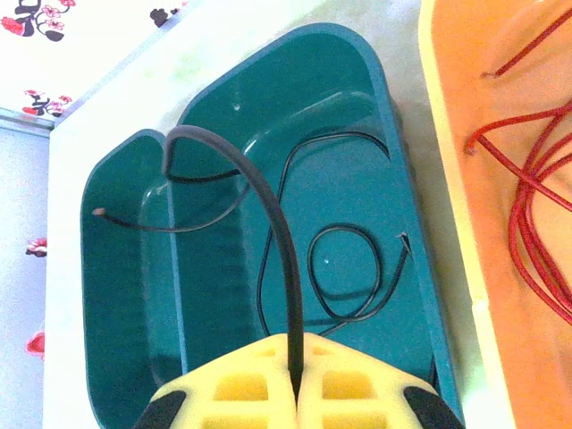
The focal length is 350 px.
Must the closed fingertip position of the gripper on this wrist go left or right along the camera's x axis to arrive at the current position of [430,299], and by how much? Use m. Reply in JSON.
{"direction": "right", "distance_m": 0.054}

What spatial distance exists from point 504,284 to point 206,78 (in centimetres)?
31.1

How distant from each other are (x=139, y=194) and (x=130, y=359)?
0.169 m

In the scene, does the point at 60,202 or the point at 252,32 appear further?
the point at 60,202

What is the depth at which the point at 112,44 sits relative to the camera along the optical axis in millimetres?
469

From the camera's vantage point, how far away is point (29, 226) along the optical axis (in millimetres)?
641

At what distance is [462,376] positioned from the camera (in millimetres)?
185

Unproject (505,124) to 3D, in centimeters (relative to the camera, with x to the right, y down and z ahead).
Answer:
(10.1, -4.2, 16.0)

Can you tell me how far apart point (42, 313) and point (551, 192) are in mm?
774

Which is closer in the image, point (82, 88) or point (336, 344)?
point (336, 344)

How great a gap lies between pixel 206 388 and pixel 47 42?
561 mm

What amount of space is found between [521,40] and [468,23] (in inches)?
1.33

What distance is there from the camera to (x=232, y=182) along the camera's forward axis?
28.4 centimetres

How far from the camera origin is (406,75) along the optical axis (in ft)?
0.710

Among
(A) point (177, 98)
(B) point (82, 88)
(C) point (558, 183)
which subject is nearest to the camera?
(C) point (558, 183)

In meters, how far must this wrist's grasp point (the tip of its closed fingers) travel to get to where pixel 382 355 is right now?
0.137

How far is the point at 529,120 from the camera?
0.161 m

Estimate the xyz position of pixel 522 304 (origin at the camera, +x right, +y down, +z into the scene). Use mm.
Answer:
(109, 41, 160)

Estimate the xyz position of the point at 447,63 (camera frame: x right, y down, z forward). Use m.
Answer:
(0.069, -0.066, 0.150)

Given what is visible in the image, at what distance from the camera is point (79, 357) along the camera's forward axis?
482 mm

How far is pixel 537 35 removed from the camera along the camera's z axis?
169 mm

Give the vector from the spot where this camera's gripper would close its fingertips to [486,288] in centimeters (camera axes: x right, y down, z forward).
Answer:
(7.0, -1.0, 3.2)

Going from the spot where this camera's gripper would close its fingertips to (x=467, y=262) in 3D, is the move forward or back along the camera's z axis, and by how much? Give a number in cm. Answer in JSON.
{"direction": "forward", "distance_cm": 3.5}

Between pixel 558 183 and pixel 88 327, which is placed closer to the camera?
pixel 558 183

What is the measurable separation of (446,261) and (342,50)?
0.421 feet

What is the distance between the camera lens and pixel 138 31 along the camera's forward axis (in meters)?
0.448

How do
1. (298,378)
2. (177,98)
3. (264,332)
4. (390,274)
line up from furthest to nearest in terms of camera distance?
1. (177,98)
2. (264,332)
3. (390,274)
4. (298,378)
